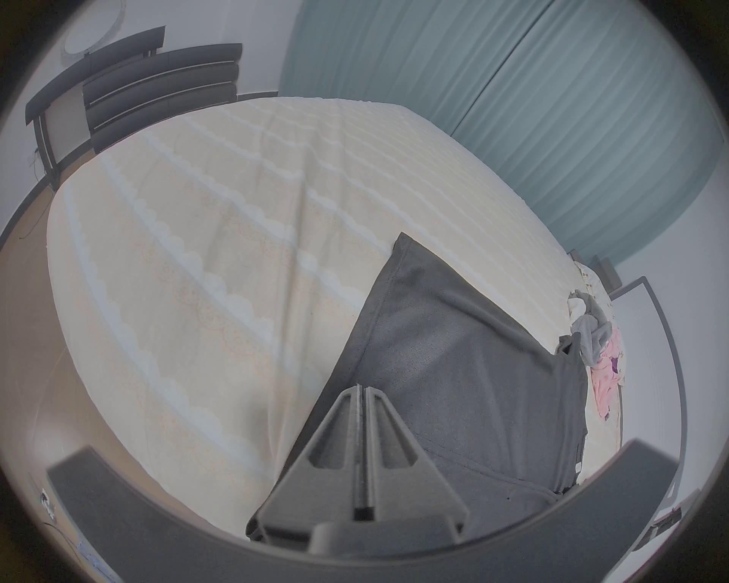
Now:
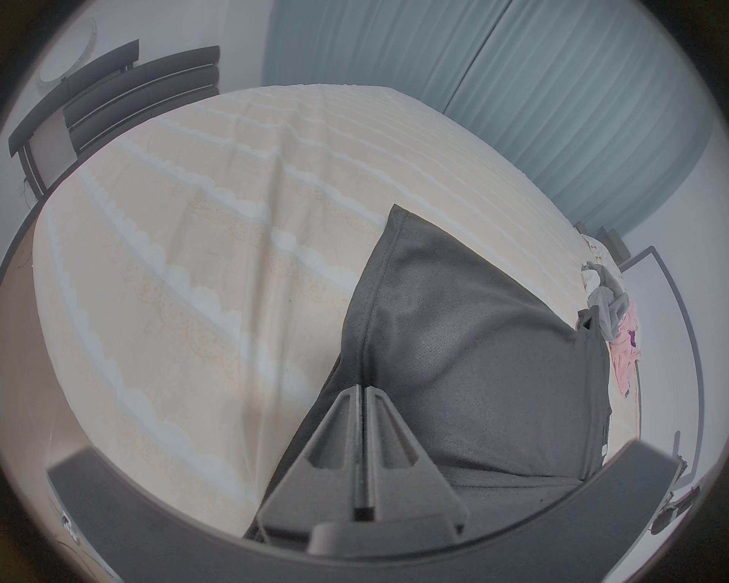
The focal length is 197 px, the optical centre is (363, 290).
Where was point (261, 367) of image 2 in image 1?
[286, 365]
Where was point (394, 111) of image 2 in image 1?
[405, 134]
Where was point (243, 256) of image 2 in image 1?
[273, 272]
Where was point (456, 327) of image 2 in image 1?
[442, 345]
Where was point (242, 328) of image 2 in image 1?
[272, 333]
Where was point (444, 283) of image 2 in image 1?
[435, 307]
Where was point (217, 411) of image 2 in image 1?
[247, 399]
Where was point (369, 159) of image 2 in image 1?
[380, 188]
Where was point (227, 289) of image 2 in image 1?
[259, 299]
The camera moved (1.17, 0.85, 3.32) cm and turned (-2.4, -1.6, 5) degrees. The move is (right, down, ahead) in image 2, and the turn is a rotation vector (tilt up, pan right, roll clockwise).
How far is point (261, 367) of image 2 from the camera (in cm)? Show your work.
Match in image 1: (286, 365)
Lens distortion: too large to triangulate
Estimated depth ≈ 9.9 cm
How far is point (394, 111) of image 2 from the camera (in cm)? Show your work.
Match in image 1: (405, 134)
Lens distortion: too large to triangulate
Estimated depth ≈ 45.8 cm
